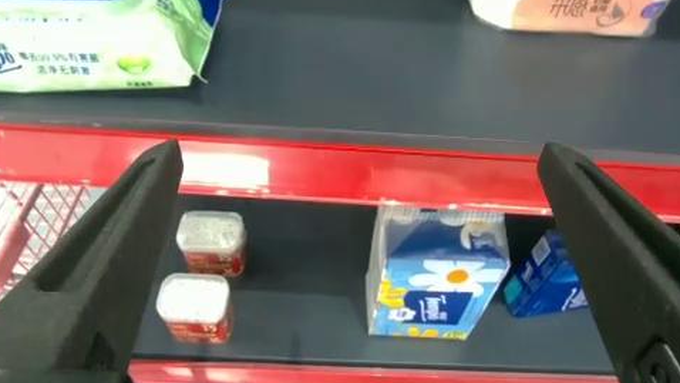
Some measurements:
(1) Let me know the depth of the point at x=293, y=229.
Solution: 76.2 cm
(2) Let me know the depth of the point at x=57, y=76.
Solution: 29.2 cm
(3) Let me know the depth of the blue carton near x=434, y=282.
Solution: 54.2 cm
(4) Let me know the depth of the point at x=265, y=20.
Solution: 38.5 cm
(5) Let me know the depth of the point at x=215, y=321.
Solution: 58.7 cm
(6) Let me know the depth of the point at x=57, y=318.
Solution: 7.1 cm
